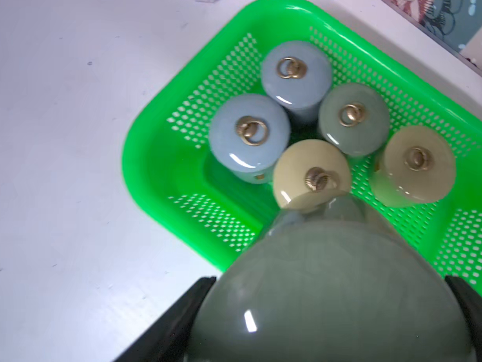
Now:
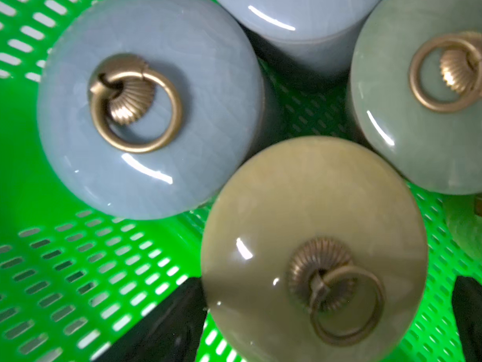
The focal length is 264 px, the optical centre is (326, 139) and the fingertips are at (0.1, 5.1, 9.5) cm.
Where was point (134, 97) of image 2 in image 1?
[251, 129]
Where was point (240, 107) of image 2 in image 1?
[284, 131]
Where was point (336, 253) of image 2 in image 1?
[318, 168]
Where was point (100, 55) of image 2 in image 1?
[238, 117]
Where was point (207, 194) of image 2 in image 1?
[274, 160]
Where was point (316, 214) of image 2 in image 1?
[313, 160]
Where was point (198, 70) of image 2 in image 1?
[270, 119]
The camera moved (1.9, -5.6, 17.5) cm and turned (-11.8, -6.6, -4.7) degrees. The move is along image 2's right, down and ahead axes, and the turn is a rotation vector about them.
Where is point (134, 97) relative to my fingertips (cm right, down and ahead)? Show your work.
In image 1: (251, 129)
Lens distortion: small
With the camera's turn undone = (251, 129) rotated by (11.8, 6.6, 4.7) degrees = (285, 69)
Parallax in x = 285 - 134 = 151 px
Pixels from centre = 285 - 326 = -41 px
Depth = (focal length · move right - pixels from centre · move ahead) / parallax = (264 · 1.9 - (-41) · 17.5) / 151 = (501.6 - (-717.5)) / 151 = 1219.1 / 151 = 8.1 cm
Right of the camera = (x - centre x) · depth / focal length = (134 - 326) · 8.1 / 264 = -5.9 cm
Down from the camera = (y - centre y) · depth / focal length = (97 - 139) · 8.1 / 264 = -1.3 cm
From the fingertips = (right, down, depth) - fingertips = (-5.9, -1.3, 8.1) - (0.1, 5.1, 9.5) = (-6.0, -6.4, -1.4) cm
Would closing now pinch that exact spot? no
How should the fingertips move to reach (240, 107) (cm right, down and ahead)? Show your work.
In image 1: (284, 131)
Lens distortion: small
With the camera's turn undone = (284, 131) rotated by (11.8, 6.6, 4.7) degrees = (317, 74)
Parallax in x = 317 - 240 = 77 px
Pixels from centre = 317 - 326 = -9 px
Depth = (focal length · move right - pixels from centre · move ahead) / parallax = (264 · 1.9 - (-9) · 17.5) / 77 = (501.6 - (-157.5)) / 77 = 659.1 / 77 = 8.6 cm
Right of the camera = (x - centre x) · depth / focal length = (240 - 326) · 8.6 / 264 = -2.8 cm
Down from the camera = (y - centre y) · depth / focal length = (107 - 139) · 8.6 / 264 = -1.0 cm
From the fingertips = (right, down, depth) - fingertips = (-2.8, -1.0, 8.6) - (0.1, 5.1, 9.5) = (-2.9, -6.1, -0.9) cm
Would closing now pinch that exact spot? no
